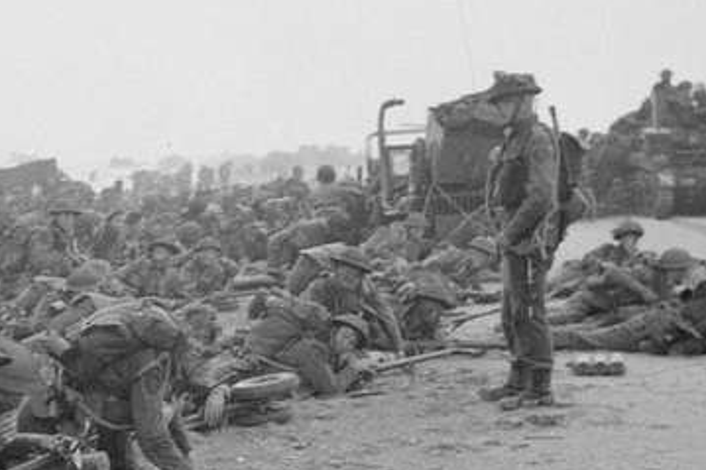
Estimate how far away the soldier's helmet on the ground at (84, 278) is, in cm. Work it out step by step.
Endpoints: (67, 277), (102, 276)
Real span ≈ 31.7 cm
Span in the image = √((102 − 67)² + (277 − 276)²) = 35 px
Focal length ≈ 1240 px
Distance = focal length × real span ÷ span in the image = 1240 × 31.7 ÷ 35 = 1123.1 cm
